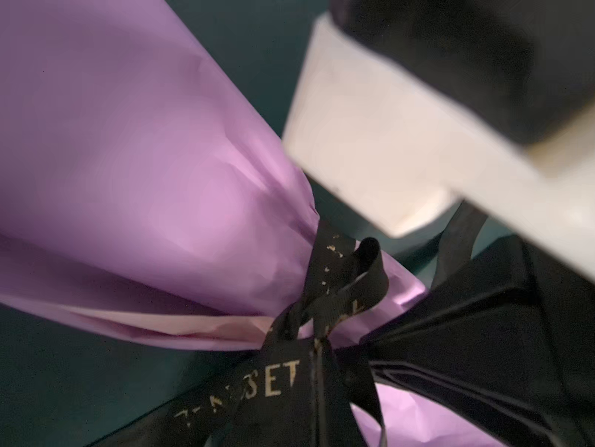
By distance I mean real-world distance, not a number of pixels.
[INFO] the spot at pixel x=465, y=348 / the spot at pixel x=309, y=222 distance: 4.2 in
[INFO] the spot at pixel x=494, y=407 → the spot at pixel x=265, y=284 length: 4.7 in
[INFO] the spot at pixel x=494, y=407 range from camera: 2.8 in
